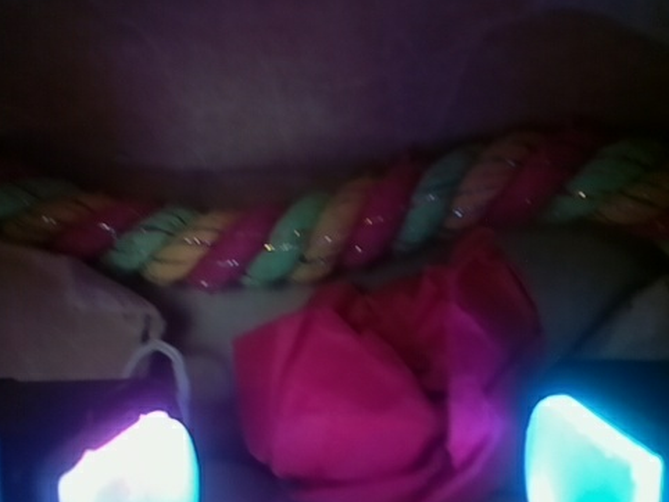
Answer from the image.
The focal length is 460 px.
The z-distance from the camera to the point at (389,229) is 91 millimetres.
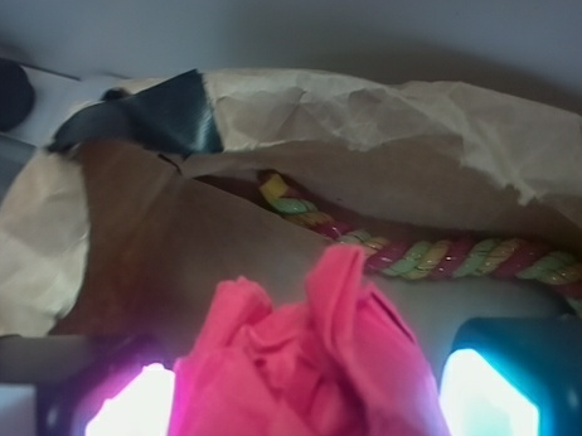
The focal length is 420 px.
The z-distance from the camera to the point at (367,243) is 196 millimetres.
